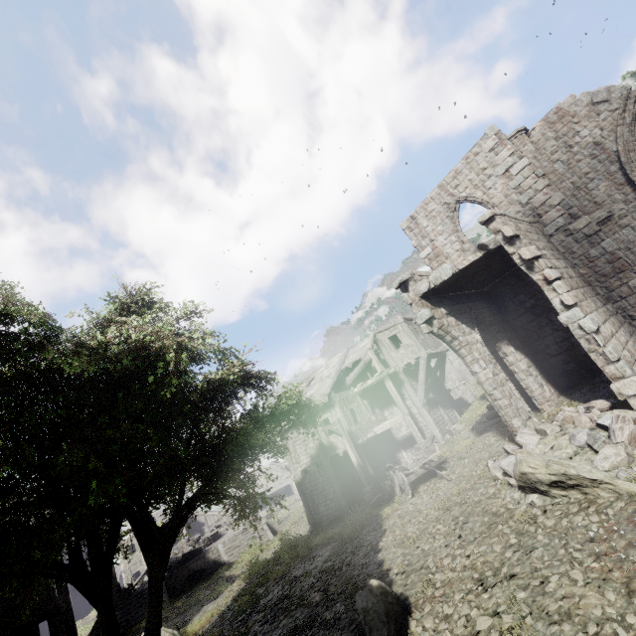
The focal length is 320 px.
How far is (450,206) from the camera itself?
15.6m

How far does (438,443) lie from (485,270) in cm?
1218

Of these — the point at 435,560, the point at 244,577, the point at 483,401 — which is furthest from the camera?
the point at 483,401

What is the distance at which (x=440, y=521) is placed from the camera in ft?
29.3

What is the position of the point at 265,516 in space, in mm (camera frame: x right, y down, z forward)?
(-6378, 24236, 38875)

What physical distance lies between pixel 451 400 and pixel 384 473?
343 inches

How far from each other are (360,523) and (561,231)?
46.9 feet

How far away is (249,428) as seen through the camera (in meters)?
8.70

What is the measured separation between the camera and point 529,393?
40.4 ft

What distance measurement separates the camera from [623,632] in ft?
12.1

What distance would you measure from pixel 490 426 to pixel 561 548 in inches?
425

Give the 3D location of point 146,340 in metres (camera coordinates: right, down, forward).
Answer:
(-3.73, 0.49, 6.93)

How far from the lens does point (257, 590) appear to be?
44.3ft

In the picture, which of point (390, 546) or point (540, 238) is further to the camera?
point (540, 238)

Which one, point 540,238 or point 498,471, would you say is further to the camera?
point 540,238

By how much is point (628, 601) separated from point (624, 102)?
14.8m

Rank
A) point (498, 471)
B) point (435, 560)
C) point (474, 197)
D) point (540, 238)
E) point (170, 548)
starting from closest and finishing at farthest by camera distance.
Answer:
point (435, 560) < point (170, 548) < point (498, 471) < point (540, 238) < point (474, 197)

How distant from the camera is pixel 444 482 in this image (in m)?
11.9

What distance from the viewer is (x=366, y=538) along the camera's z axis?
38.0 feet

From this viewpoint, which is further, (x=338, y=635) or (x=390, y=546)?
(x=390, y=546)

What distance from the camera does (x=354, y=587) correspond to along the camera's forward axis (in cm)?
823

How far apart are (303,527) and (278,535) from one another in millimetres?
2932

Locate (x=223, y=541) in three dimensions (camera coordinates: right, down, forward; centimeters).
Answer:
(-800, 1880, 2680)
